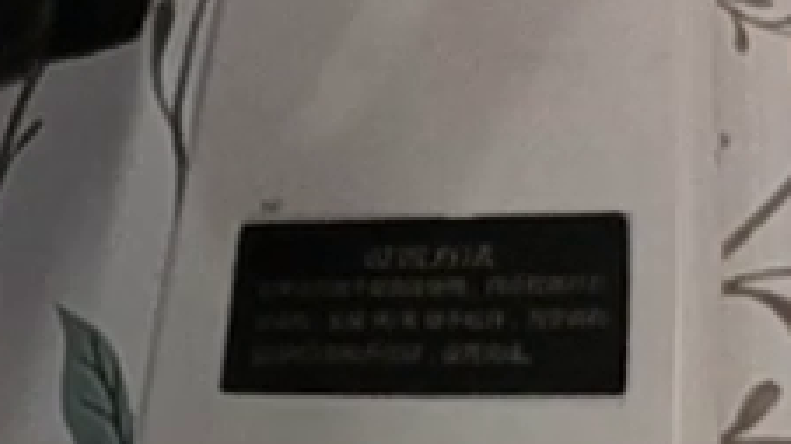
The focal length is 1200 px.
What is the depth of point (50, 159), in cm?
14.7
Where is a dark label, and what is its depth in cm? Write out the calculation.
Position in the image: (509, 305)
Opposite edges: (232, 304), (628, 304)
Span in the image = 628 - 232 = 396 px
Real span ≈ 3.6 cm
Depth = focal length * real span / span in the image = 1200 * 3.6 / 396 = 10.9 cm
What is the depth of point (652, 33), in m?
0.11
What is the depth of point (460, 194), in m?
0.11
